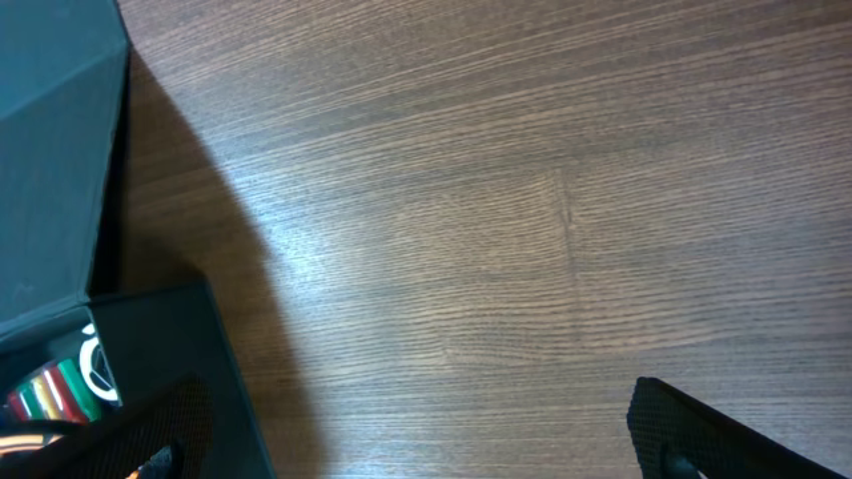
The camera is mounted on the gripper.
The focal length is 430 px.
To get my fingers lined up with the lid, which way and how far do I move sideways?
left by 9.9 in
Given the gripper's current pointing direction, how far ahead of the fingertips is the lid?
10.1 in
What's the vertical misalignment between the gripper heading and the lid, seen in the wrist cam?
up by 2.9 in
